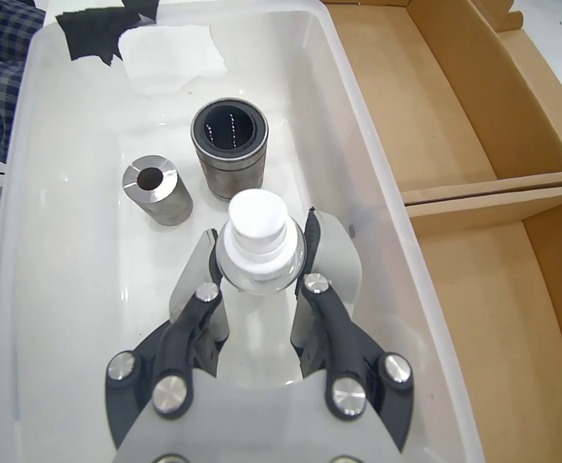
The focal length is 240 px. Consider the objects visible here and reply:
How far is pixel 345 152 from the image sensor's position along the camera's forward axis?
0.155 metres

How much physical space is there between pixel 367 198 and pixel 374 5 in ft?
1.156

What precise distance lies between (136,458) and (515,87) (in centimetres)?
36.7

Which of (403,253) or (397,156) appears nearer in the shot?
(403,253)

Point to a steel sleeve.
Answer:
(157, 190)

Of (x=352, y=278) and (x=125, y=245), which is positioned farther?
(x=125, y=245)

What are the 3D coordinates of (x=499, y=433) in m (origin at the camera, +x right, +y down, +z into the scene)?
(0.183, 0.168, 0.182)

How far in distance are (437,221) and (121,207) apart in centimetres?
25.6

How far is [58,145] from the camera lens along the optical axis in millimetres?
142

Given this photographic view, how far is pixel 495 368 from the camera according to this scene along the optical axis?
197mm

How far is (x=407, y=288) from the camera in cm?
11.7

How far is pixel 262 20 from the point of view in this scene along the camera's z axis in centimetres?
16.2

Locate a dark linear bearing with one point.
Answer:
(230,148)

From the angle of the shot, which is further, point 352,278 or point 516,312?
point 516,312

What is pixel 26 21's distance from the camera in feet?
1.035

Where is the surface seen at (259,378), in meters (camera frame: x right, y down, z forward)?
(-0.018, 0.113, 0.180)

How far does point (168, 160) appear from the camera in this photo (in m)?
0.164

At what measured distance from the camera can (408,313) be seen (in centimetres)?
11.9

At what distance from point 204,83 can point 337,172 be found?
138 mm
